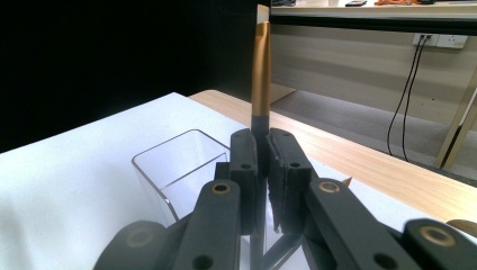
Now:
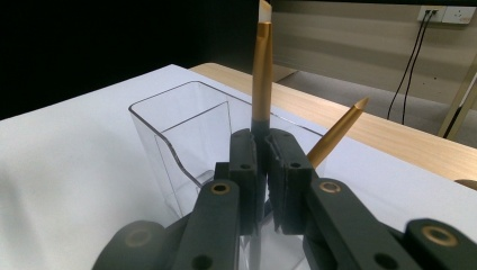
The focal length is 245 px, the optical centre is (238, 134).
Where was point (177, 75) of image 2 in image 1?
[178, 105]
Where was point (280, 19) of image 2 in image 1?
[281, 41]
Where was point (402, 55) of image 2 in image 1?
[399, 77]
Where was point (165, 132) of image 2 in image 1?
[166, 188]
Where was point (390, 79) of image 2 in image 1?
[389, 99]
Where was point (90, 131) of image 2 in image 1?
[93, 164]
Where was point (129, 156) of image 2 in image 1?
[131, 193]
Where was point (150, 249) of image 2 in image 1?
on the gripper
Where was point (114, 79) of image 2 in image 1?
[117, 103]
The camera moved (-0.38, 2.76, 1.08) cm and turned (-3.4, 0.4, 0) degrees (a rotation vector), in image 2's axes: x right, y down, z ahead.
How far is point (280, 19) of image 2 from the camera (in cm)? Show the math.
Same point in image 1: (281, 41)
Lens distortion: small
Corrected for the turn = (281, 41) rotated by (3.4, -0.4, 0) degrees = (280, 24)
Shift in y = 24 − 19 = 5 px, too small to triangulate
Depth ≈ 151.3 cm
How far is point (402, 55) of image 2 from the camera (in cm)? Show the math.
Same point in image 1: (399, 77)
Lens distortion: small
Corrected for the turn = (399, 77) rotated by (3.4, -0.4, 0) degrees = (399, 62)
Shift in y = 62 − 55 = 7 px, too small to triangulate
Depth ≈ 114.1 cm
